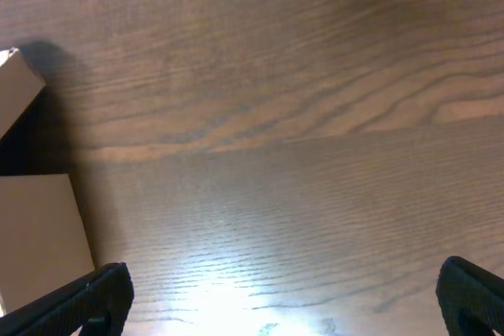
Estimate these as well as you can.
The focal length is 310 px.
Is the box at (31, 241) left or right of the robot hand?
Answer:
Left, no doubt.
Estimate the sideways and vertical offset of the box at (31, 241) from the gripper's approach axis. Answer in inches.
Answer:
The gripper should go 8.6 in left and 3.8 in down.
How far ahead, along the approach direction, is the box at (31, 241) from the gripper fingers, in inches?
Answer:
Roughly 5.7 in ahead of the tips.
